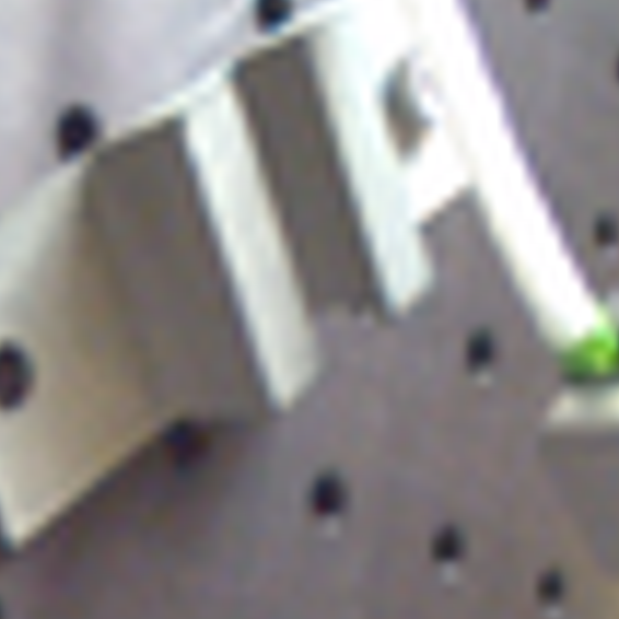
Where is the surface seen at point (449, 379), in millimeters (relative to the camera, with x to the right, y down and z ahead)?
(23, 8, 198)

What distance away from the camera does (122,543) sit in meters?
0.17

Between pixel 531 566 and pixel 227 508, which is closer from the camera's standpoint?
pixel 227 508

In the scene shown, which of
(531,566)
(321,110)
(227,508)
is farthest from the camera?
(531,566)

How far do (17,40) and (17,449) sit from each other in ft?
0.13

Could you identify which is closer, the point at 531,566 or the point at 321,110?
the point at 321,110

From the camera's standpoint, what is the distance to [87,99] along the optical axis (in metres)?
0.16

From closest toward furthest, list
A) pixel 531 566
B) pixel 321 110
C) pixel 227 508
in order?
pixel 321 110, pixel 227 508, pixel 531 566

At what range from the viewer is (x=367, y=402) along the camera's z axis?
188 millimetres

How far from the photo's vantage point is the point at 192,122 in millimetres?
139

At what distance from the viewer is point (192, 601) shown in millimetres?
171

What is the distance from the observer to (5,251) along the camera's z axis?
0.501 feet

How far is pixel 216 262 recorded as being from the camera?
5.63 inches

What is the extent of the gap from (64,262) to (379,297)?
0.134ft

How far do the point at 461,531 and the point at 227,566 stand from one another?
0.04 meters

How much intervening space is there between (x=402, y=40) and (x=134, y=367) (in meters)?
0.06

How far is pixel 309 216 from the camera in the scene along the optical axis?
0.532ft

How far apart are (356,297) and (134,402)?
3.1 centimetres

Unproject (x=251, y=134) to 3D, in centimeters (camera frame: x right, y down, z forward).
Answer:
(-0.8, -1.8, 16.9)

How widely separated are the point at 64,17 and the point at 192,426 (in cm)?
4.7

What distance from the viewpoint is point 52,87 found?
160 millimetres

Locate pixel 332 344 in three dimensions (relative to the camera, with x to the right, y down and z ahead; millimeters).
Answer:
(4, 4, 185)
